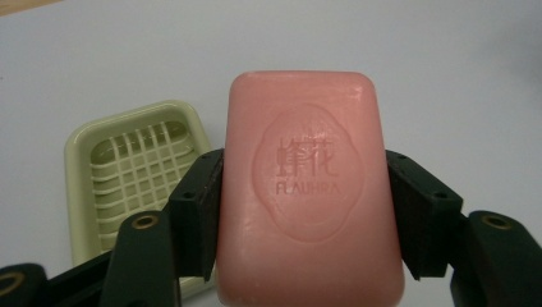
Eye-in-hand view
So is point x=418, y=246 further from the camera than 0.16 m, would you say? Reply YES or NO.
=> NO
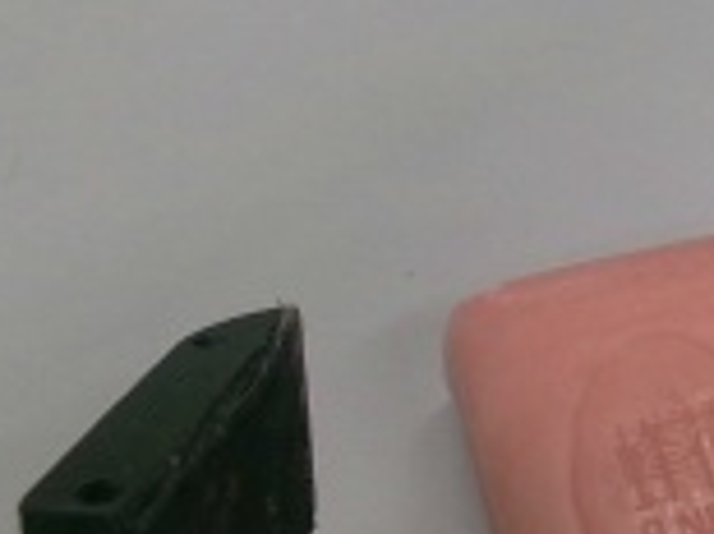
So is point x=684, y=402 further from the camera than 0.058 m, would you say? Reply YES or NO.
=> YES
